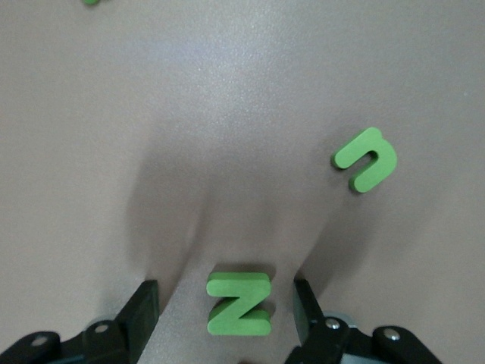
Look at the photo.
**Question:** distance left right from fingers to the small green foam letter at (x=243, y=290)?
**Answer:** Right: 10 mm

